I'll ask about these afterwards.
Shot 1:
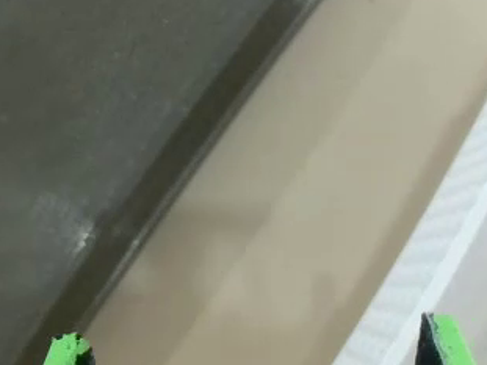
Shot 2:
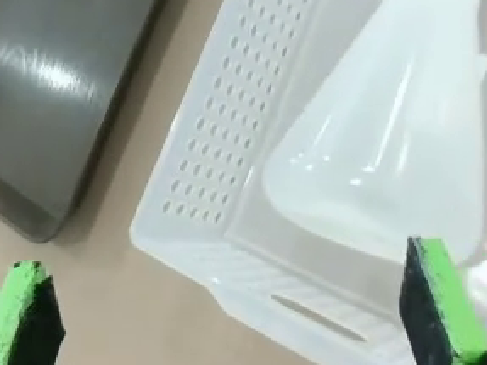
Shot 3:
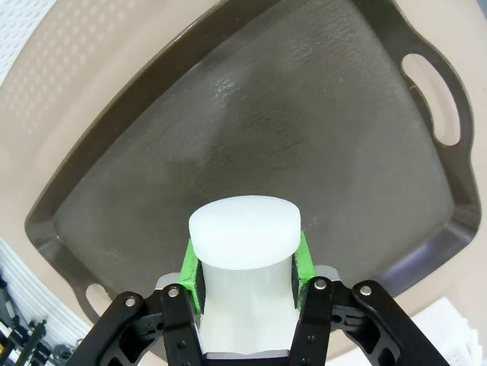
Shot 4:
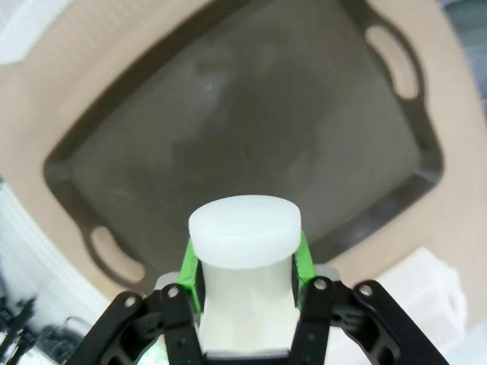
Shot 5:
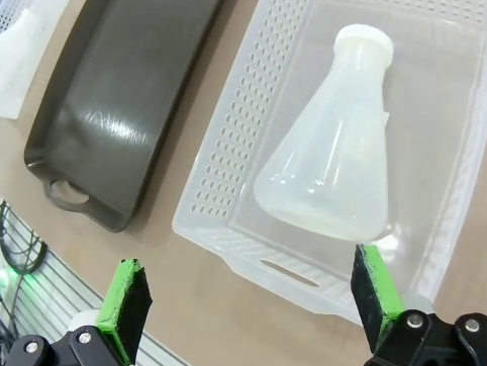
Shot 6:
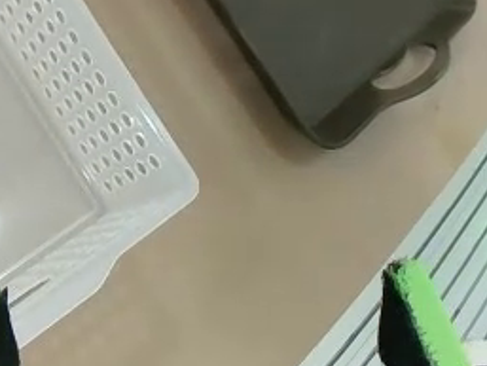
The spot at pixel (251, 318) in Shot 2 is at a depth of 28 cm.
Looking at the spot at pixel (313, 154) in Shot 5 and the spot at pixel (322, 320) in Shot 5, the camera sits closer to the spot at pixel (313, 154) in Shot 5.
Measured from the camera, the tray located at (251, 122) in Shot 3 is 20 cm away.
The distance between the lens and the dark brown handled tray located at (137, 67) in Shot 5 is 46 cm.
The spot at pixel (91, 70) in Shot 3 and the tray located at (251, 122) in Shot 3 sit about 14 cm from each other.
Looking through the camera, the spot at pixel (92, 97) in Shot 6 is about 33 cm away.
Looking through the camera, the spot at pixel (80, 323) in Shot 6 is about 35 cm away.
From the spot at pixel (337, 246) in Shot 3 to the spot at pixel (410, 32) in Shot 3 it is 19 cm.
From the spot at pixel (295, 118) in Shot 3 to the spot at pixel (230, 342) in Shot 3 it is 15 cm.
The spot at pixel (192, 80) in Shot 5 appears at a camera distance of 42 cm.
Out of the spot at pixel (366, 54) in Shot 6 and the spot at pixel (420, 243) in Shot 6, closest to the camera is the spot at pixel (366, 54) in Shot 6.
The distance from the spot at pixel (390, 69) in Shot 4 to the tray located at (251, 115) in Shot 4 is 16 cm.
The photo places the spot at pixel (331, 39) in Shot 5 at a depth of 35 cm.
